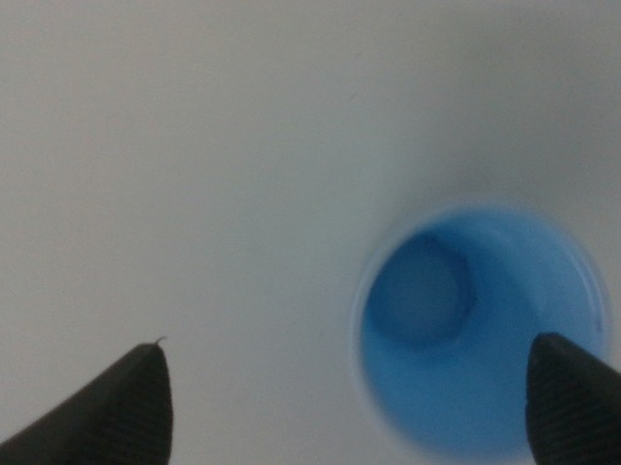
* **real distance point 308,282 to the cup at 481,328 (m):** 0.074
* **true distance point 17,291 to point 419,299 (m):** 0.159
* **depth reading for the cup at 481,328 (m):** 0.239
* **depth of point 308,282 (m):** 0.238
